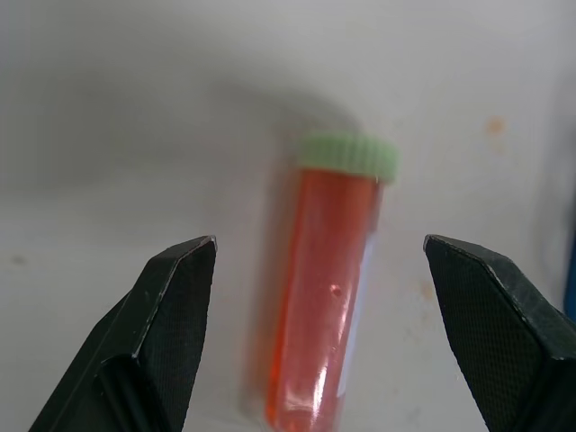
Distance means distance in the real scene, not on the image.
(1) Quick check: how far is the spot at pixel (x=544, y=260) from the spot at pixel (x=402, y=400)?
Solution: Approximately 10.1 centimetres.
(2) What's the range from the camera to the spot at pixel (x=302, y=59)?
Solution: 13.7 centimetres or so.
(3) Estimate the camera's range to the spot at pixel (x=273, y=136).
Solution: Roughly 13.5 centimetres from the viewpoint.
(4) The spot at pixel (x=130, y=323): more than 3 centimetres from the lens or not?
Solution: Yes.
